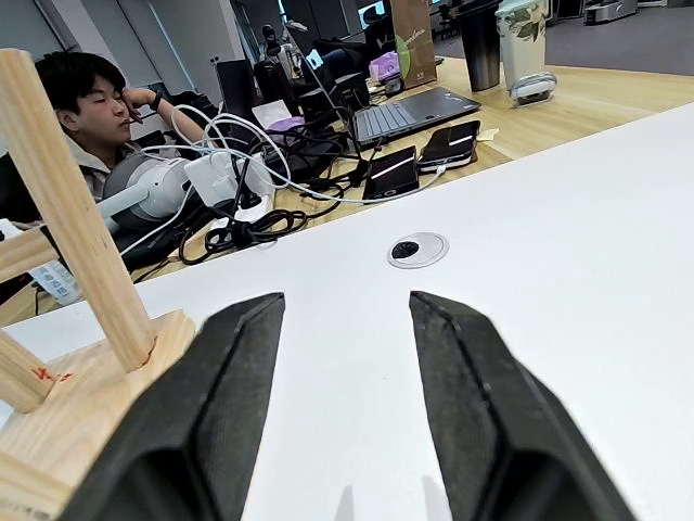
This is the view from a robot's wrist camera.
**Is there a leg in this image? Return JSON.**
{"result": true}

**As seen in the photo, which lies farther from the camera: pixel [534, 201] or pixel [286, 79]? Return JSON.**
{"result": "pixel [286, 79]"}

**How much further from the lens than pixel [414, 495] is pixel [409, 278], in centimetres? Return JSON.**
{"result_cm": 12.9}

